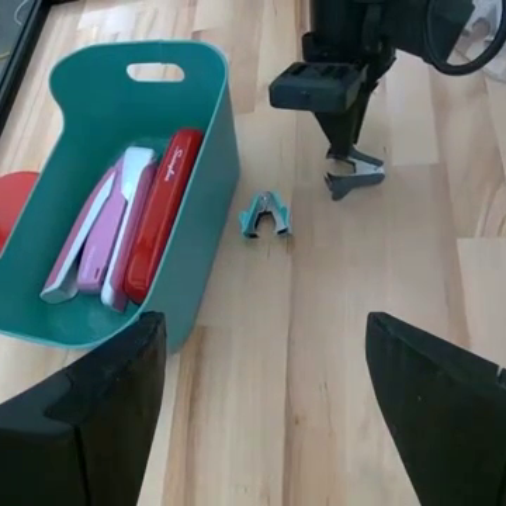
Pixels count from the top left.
**Question:** The pink-and-white stapler at (x=106, y=225) doesn't move. Which way, right or left, does the light teal staple remover need to travel in the image to reach it?
**Answer:** Left.

**Question:** Is it left or right that the red stapler at (x=160, y=211) needs to move in order to be horizontally centred in the image?
**Answer:** Right.

**Question:** Moving the gripper 80 cm ahead, are its fingertips left short of the pink-and-white stapler at (x=106, y=225)?
**Answer:** No.

